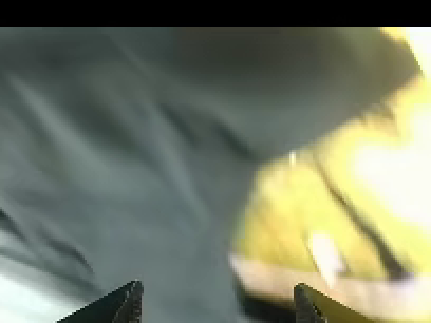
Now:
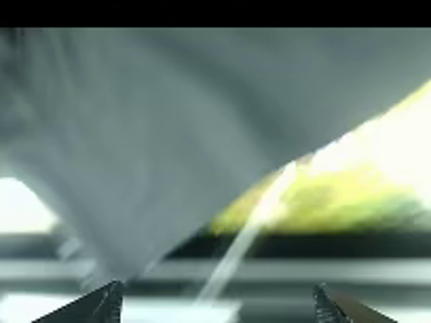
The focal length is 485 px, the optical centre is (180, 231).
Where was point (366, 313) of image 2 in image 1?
on the gripper
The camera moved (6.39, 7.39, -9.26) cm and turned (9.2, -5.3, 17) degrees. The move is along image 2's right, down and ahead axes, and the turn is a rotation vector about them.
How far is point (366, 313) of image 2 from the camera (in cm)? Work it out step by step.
Match in image 1: it moves with the camera, so can't triangulate
Depth ≈ 14.6 cm
